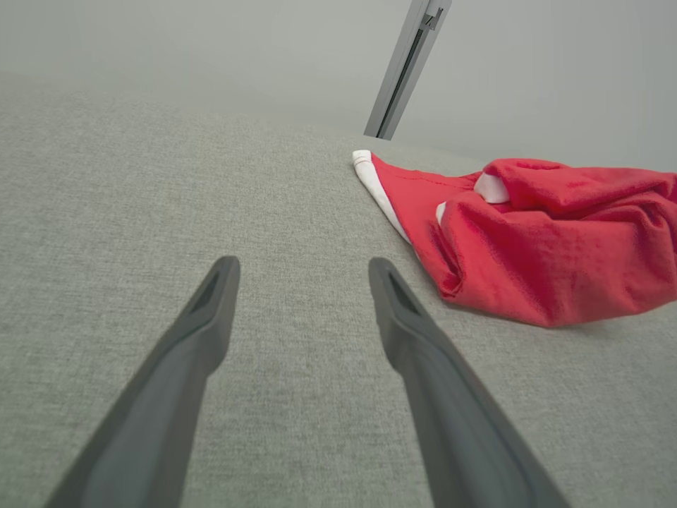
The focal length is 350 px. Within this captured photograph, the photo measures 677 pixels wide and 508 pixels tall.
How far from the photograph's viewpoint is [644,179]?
0.207m

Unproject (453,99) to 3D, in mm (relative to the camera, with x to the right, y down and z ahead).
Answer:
(237, -318, 709)

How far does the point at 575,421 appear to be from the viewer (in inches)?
7.14

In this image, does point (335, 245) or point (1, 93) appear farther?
point (1, 93)

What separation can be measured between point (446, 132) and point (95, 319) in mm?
762

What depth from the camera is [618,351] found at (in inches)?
9.10

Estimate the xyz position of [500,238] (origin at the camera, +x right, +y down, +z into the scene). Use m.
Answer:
(0.097, -0.010, 0.213)

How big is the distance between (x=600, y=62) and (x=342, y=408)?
2.881 feet

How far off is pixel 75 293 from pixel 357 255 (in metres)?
0.151

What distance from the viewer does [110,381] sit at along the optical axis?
128 mm

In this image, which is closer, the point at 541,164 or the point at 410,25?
the point at 541,164

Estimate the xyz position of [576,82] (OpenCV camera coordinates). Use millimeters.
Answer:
(490, -353, 714)

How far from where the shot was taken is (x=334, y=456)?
136 millimetres

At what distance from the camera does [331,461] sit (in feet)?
0.441

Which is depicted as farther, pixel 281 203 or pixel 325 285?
pixel 281 203

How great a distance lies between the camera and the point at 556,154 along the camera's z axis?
0.813 meters

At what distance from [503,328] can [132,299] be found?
203mm

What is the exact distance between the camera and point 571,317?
216mm

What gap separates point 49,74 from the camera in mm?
561

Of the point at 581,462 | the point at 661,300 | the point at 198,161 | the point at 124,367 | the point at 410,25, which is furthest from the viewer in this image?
the point at 410,25

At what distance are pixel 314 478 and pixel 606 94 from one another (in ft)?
3.085

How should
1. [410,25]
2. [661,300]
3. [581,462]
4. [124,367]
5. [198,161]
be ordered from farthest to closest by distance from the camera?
[410,25] > [198,161] > [661,300] > [581,462] > [124,367]

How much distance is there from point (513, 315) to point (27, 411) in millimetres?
238
